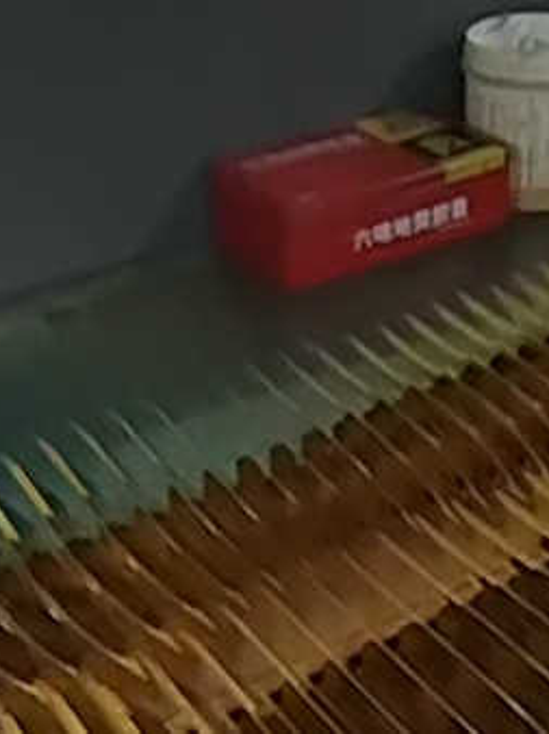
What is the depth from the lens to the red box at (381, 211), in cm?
82.8
